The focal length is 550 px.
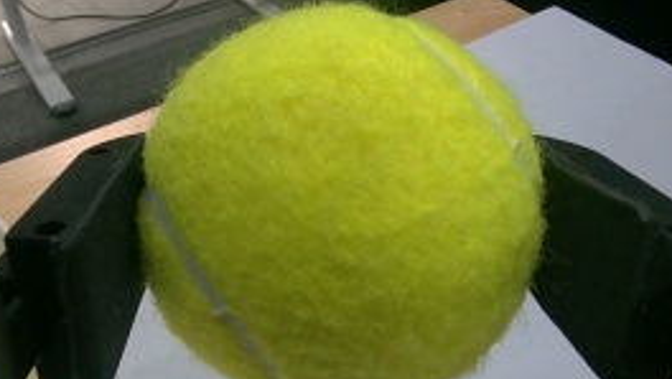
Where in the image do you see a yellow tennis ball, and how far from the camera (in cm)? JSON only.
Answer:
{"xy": [337, 202], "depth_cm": 8.0}

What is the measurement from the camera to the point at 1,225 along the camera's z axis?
175mm

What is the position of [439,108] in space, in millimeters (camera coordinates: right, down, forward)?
(15, -12, 86)

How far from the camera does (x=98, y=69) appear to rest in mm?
1658

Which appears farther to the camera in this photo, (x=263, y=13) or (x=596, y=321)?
(x=263, y=13)

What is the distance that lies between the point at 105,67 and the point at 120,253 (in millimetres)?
1759

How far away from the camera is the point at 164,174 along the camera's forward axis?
0.091 m

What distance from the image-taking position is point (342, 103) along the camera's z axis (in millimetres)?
82

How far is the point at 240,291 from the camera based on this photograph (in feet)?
0.277

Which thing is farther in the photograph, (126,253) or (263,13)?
(263,13)

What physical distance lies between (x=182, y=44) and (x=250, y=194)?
1.854 metres

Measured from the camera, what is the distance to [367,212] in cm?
8.0

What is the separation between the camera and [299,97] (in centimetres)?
8.3

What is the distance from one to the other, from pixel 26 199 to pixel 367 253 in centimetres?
40.1

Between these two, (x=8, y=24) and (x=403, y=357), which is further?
(x=8, y=24)

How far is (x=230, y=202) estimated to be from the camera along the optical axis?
0.275 feet

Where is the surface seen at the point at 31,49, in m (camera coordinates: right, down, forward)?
(-0.915, -0.421, 1.619)

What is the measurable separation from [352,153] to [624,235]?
4.2 cm
